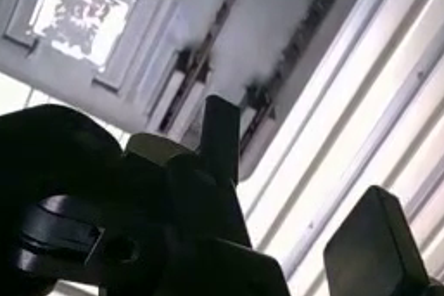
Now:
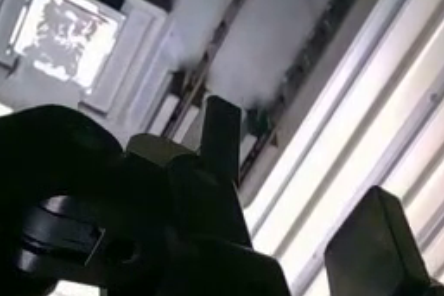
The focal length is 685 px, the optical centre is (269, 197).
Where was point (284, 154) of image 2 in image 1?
[282, 127]
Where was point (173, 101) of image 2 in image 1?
[179, 77]
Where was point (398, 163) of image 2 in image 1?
[387, 136]
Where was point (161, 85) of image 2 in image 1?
[168, 64]
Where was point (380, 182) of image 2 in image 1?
[371, 155]
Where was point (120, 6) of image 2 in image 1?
out of view
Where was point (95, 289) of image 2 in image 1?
hidden
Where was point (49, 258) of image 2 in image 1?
on the gripper
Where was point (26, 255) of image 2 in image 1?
on the gripper
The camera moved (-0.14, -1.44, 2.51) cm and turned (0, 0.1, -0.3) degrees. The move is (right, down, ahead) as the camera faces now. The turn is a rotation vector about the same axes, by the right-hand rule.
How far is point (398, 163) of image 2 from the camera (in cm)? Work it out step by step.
Same point in image 1: (387, 136)
Lens distortion: small
With the camera's turn undone = (387, 136) rotated by (0, -0.1, 0.3) degrees = (386, 137)
Shift in y = 137 - 163 = -26 px
Pixels from centre = 137 - 197 = -60 px
Depth = (focal length × move down - pixels from centre × move ahead) / shift = (685 × (-1.44) - (-60) × 2.51) / (-26) = (-986.4 - (-150.6)) / (-26) = -835.8 / (-26) = 32.1 cm
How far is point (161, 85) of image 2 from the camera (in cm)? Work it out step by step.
Same point in image 1: (168, 64)
Lens distortion: small
With the camera's turn undone = (168, 64) rotated by (0, -0.1, 0.3) degrees = (167, 63)
Shift in y = 63 - 85 = -22 px
Pixels from centre = 63 - 197 = -134 px
Depth = (focal length × move down - pixels from centre × move ahead) / shift = (685 × (-1.44) - (-134) × 2.51) / (-22) = (-986.4 - (-336.34)) / (-22) = -650.06 / (-22) = 29.5 cm
